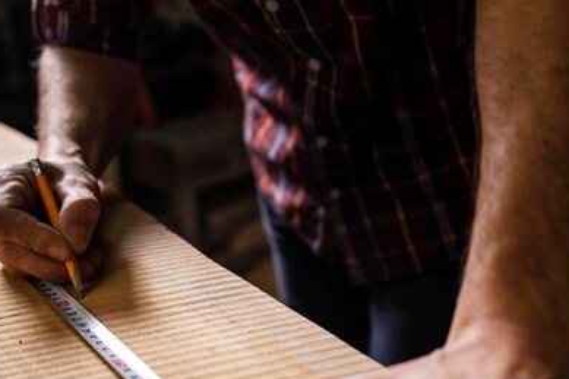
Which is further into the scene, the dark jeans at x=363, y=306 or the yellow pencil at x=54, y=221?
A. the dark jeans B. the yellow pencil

A

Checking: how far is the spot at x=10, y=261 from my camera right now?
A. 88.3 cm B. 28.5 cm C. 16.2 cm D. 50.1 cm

A

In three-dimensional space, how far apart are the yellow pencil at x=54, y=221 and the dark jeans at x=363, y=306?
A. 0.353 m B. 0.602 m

A

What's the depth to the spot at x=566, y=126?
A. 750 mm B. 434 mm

A

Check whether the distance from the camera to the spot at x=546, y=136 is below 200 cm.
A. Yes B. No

A

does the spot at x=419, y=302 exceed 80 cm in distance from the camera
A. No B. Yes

B

